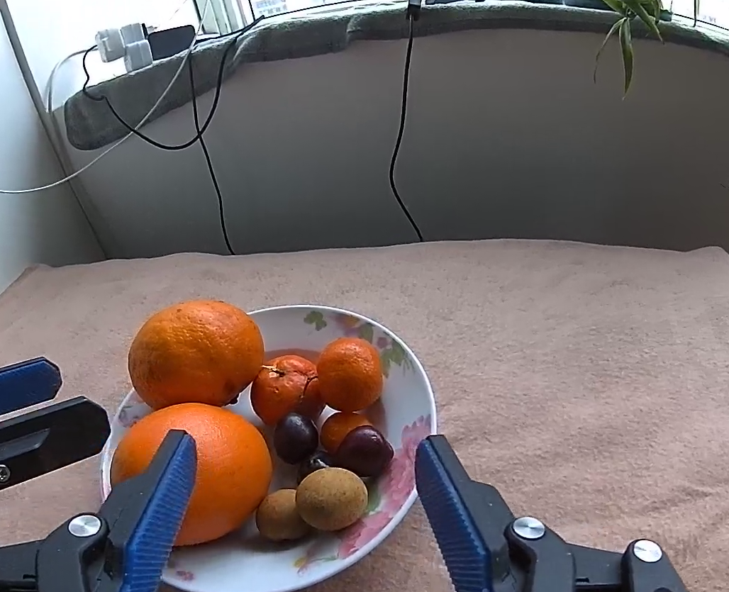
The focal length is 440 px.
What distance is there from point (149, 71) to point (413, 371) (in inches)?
18.33

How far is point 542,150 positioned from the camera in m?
0.420

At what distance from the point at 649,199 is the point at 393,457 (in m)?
0.442

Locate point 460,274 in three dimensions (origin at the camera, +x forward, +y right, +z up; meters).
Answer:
(0.324, 0.072, 0.016)

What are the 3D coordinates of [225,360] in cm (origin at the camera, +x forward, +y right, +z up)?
(19.4, -6.4, -3.0)

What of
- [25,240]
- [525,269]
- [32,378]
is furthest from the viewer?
[25,240]

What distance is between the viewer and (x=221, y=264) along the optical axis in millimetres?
384

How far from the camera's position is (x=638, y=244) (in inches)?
18.05

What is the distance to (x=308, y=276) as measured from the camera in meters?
0.349

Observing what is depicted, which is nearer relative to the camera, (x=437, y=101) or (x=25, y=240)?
(x=437, y=101)

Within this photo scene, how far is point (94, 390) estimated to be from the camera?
0.905 feet

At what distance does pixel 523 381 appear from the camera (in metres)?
0.238

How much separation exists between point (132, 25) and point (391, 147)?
388mm

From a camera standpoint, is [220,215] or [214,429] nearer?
[214,429]

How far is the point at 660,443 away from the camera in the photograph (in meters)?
0.187

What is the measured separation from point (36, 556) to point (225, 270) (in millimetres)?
337

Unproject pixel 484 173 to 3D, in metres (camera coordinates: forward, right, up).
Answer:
(0.446, 0.131, 0.132)

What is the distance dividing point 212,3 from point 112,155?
2.515ft

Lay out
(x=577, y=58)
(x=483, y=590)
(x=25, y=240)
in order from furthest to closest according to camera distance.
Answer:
(x=25, y=240), (x=577, y=58), (x=483, y=590)

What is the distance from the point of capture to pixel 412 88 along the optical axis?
0.407 meters

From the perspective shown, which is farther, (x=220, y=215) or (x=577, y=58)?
(x=220, y=215)

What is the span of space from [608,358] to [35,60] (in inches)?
29.71

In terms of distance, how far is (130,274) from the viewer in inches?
15.71
